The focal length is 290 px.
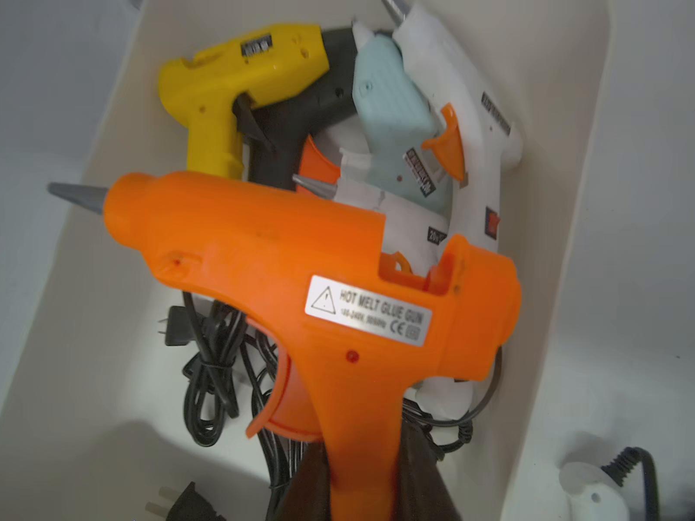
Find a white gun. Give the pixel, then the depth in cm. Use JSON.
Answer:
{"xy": [473, 135], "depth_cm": 16.3}

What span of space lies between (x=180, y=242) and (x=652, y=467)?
0.250m

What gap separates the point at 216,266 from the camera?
70 millimetres

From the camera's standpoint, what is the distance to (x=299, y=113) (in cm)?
19.5

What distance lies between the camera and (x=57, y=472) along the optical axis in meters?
0.167

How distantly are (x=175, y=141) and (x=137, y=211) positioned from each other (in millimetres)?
166

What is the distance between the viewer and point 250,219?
69 mm

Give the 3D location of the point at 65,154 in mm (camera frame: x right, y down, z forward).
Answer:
(-250, -88, 246)

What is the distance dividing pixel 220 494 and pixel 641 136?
1.232 feet

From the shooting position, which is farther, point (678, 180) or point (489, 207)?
point (678, 180)

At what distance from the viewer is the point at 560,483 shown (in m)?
0.187

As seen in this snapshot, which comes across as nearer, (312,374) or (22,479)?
(312,374)

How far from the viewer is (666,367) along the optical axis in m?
0.193

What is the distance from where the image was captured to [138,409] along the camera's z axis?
0.678ft

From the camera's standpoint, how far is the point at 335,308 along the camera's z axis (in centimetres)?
6.9

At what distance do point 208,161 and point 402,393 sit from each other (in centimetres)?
16.7

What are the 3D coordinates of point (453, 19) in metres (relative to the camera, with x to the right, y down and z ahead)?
(0.064, -0.137, 0.184)

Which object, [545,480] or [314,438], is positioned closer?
[314,438]

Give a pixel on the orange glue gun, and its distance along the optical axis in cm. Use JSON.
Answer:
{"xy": [315, 270], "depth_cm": 6.8}
